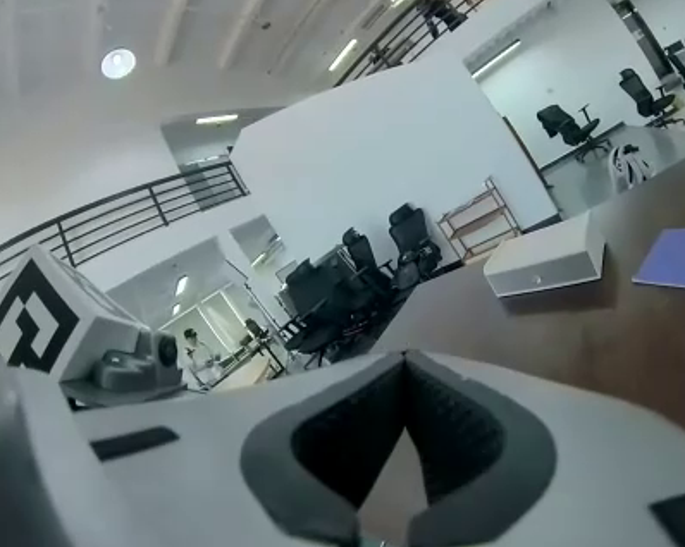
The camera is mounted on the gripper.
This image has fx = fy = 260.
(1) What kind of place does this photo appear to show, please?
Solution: An indoor office or workshop space
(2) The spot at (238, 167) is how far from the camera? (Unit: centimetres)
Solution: ~471 cm
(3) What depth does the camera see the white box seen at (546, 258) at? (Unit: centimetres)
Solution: ~40 cm
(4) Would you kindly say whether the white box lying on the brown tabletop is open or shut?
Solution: The white box is shut.
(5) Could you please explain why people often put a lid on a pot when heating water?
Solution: A lid traps heat and steam, so the water boils sooner.
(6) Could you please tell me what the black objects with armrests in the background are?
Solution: Office chairs
